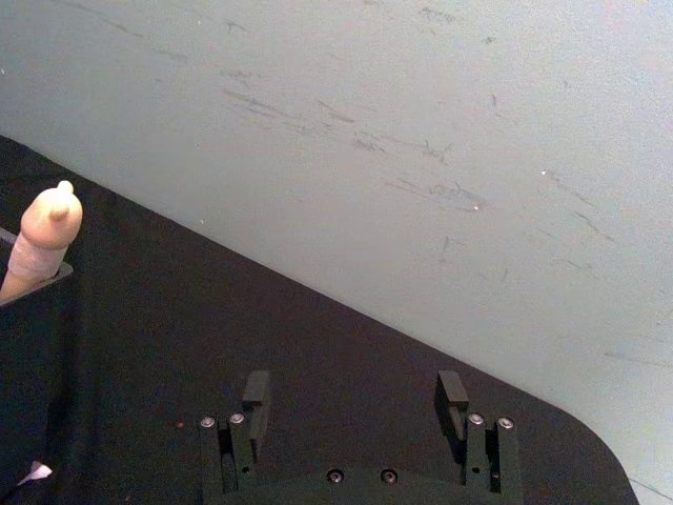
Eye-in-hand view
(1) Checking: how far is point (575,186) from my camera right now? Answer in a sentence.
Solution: Its depth is about 35.4cm.
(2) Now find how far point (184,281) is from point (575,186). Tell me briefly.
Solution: Roughly 35.8cm.
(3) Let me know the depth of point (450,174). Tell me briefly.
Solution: Approximately 37.9cm.
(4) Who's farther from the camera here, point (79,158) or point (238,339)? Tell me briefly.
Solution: Point (79,158), I'd say.
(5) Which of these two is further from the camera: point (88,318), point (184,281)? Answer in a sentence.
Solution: The farther one is point (184,281).
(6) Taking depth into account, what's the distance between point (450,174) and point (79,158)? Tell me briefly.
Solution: About 42.7cm.
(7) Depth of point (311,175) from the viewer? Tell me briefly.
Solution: Roughly 41.7cm from the viewpoint.
